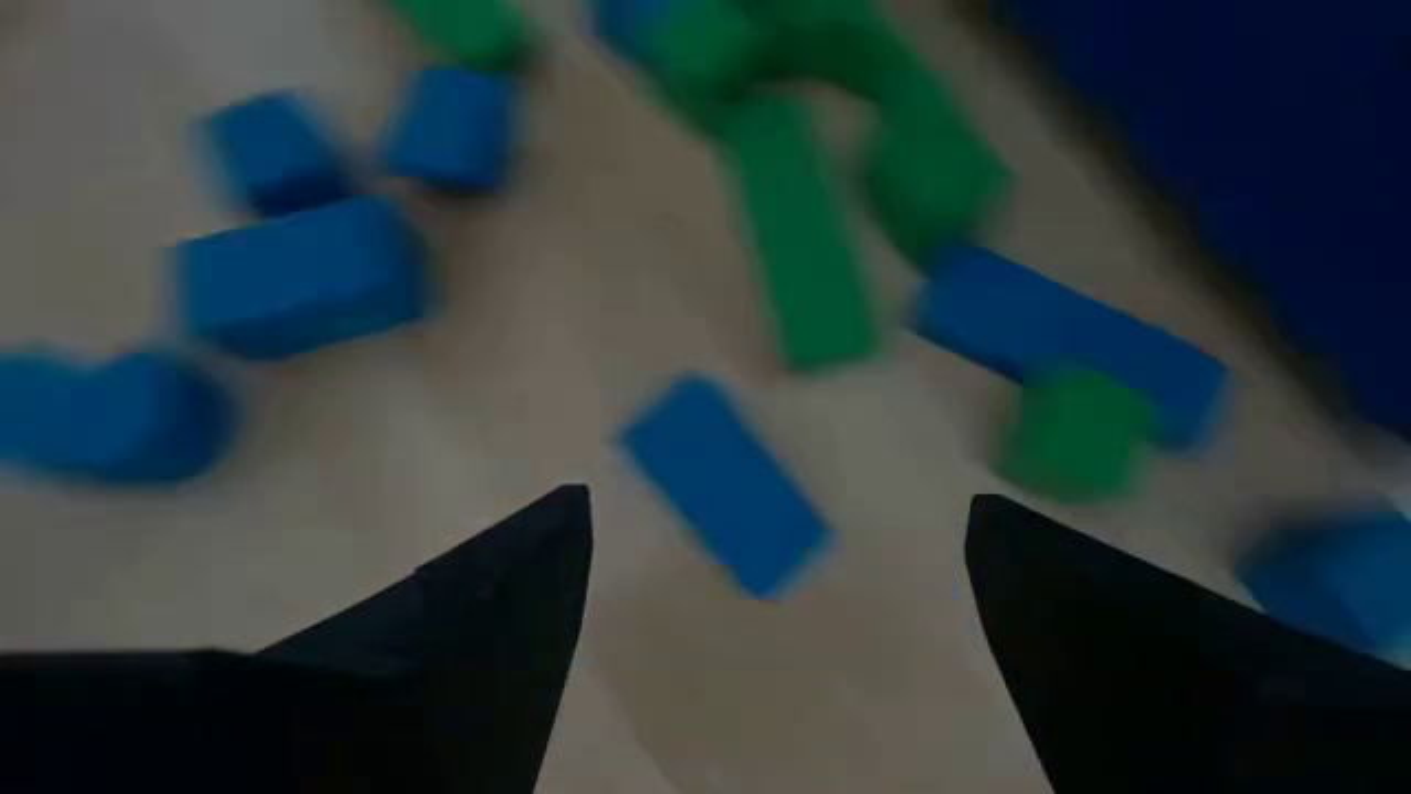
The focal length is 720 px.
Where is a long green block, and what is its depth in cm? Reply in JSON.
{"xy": [468, 43], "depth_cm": 23.9}
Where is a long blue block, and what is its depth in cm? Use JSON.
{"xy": [693, 444], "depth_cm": 19.8}
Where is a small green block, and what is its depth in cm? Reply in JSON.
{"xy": [1085, 426], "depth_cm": 19.1}
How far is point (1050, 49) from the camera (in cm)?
22.3
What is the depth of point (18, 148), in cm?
24.7
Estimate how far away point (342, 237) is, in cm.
20.6
